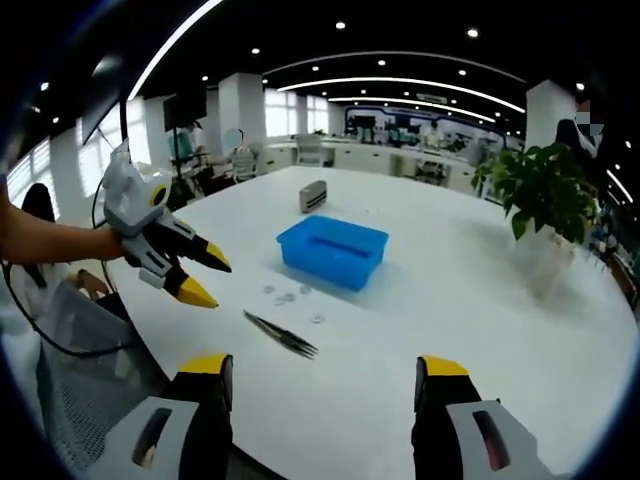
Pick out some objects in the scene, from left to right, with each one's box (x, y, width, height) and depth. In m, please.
black monitor: [163, 89, 44, 42], 1.193 m
gray mesh chair: [231, 148, 26, 35], 2.092 m
black tweezers: [244, 310, 75, 49], 0.247 m
blue plastic box: [277, 215, 112, 76], 0.399 m
gray mesh chair: [296, 134, 32, 33], 2.830 m
gray metal box: [300, 180, 27, 33], 0.572 m
black monitor: [353, 116, 23, 13], 4.785 m
black monitor: [395, 115, 15, 13], 4.358 m

